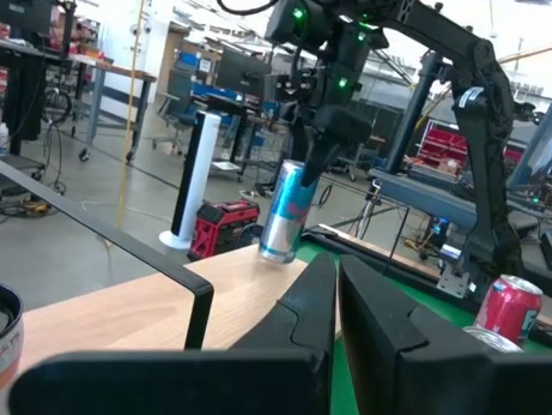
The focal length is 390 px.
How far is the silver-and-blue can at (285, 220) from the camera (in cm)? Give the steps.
True size: about 13.7 cm
Edge pixels: (274, 260), (302, 164)
Size in pixels = sqrt((302 - 274)^2 + (260 - 164)^2) = 100 px
Depth = focal length * true size / size in pixels = 390 * 13.7 / 100 = 53.4 cm
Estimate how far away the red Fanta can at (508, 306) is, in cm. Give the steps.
True size: about 7.1 cm
Edge pixels: (485, 296), (535, 317)
Size in pixels = sqrt((535 - 485)^2 + (317 - 296)^2) = 54 px
Depth = focal length * true size / size in pixels = 390 * 7.1 / 54 = 51.3 cm
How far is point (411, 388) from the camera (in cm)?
5.4
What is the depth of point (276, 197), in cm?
51.8
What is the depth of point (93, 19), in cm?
409.0
